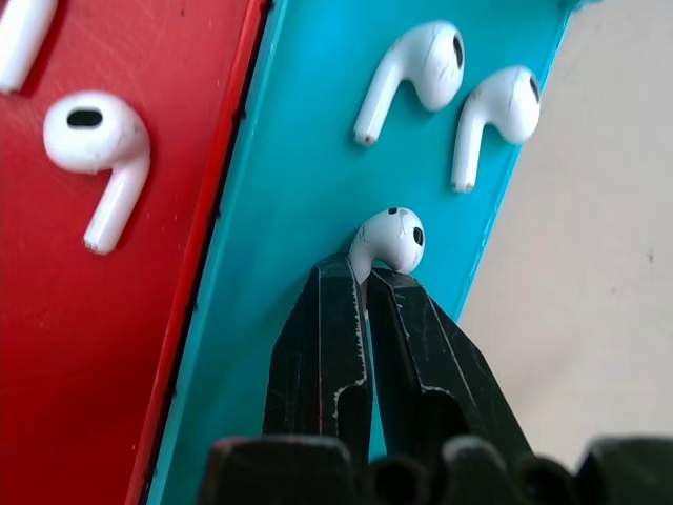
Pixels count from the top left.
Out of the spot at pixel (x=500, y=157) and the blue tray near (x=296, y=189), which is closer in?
the blue tray near (x=296, y=189)
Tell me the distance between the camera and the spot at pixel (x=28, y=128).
around 7.8cm
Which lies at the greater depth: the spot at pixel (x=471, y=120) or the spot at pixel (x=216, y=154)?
the spot at pixel (x=471, y=120)
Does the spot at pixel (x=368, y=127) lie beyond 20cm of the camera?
no
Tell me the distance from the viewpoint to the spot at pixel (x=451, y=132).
around 10.8cm
